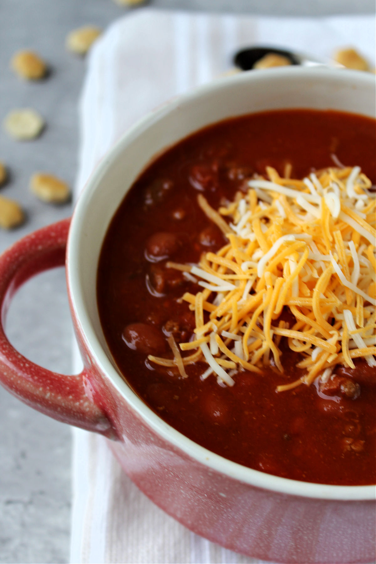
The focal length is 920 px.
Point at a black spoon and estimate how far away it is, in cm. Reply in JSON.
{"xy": [261, 51], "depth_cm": 46.4}
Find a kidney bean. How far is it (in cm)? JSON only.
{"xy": [144, 338], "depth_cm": 31.7}
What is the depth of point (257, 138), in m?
0.373
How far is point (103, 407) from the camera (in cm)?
30.4
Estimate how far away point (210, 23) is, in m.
0.477
